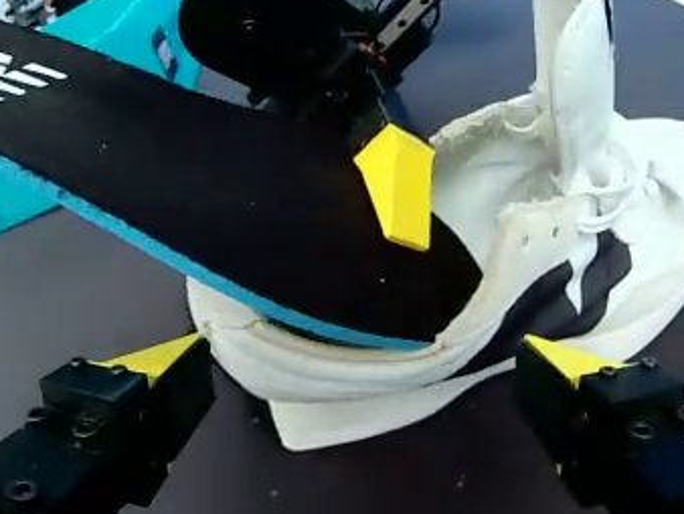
**Give the range difference of the point at 15,278 relative to the point at 369,272.
A) 53.1 cm B) 84.5 cm C) 20.9 cm D) 33.3 cm**
C) 20.9 cm

**Give the range difference of the point at 423,128 relative to the point at 199,11.
A) 9.9 cm B) 6.2 cm C) 4.0 cm D) 15.6 cm**
D) 15.6 cm

**Give the range difference of the point at 142,278 relative to the point at 573,249.
A) 11.2 cm B) 8.0 cm C) 5.6 cm D) 15.9 cm**
D) 15.9 cm

**What distance is the point at 379,110 from the camera at?
A) 15.0 cm B) 27.1 cm**
A) 15.0 cm

**Between the point at 379,110 and the point at 423,128, how far is it?
A) 17.9 cm B) 11.8 cm**
A) 17.9 cm

**In the actual world, the point at 369,272 is how far from the point at 15,278?
A) 19.7 cm B) 39.1 cm**
B) 39.1 cm

